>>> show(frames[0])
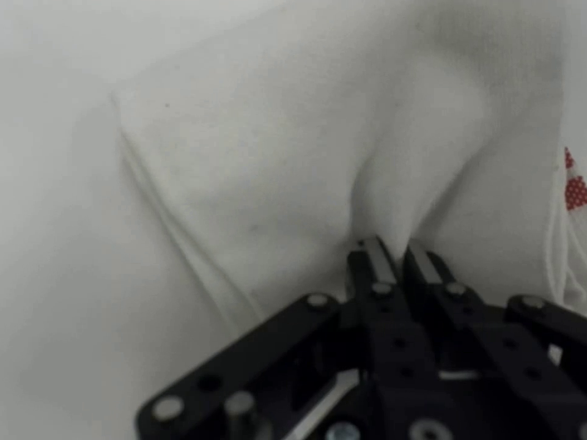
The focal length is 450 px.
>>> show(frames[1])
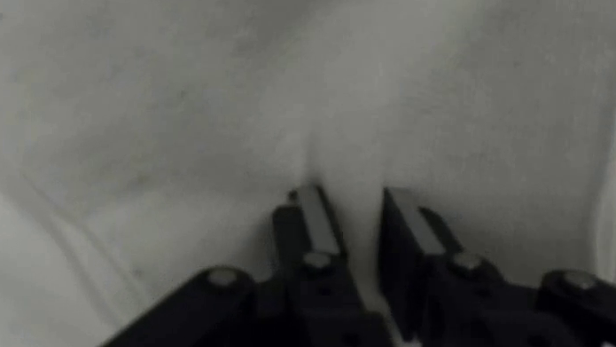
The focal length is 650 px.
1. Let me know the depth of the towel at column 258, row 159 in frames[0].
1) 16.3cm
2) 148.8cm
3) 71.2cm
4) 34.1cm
1) 16.3cm
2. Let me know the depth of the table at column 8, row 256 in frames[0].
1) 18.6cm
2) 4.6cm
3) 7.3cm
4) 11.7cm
1) 18.6cm
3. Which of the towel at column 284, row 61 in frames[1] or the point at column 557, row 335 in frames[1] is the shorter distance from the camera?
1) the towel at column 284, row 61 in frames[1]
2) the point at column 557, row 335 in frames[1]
2) the point at column 557, row 335 in frames[1]
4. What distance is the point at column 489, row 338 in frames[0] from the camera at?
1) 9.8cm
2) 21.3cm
1) 9.8cm
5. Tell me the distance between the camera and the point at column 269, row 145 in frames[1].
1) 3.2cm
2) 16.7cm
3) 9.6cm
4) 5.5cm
2) 16.7cm
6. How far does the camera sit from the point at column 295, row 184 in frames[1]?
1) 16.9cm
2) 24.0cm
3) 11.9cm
1) 16.9cm
